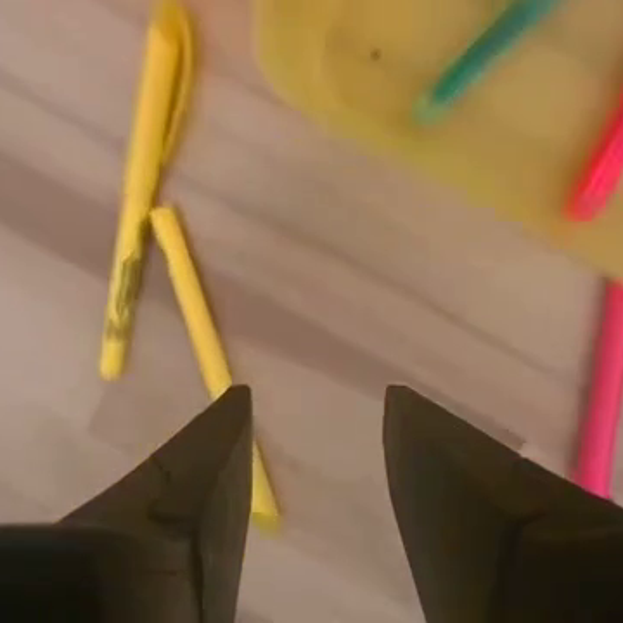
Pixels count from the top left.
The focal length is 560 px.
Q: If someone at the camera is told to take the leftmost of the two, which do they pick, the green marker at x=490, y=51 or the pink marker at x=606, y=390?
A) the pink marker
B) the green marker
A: B
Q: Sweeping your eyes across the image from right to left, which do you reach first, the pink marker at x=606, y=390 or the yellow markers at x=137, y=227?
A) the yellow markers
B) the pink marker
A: B
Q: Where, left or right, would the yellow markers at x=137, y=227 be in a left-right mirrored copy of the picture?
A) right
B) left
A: A
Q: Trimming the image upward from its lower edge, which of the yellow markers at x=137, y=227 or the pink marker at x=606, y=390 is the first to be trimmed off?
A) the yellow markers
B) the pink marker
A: B
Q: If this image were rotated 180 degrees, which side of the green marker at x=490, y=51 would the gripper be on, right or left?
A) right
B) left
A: A
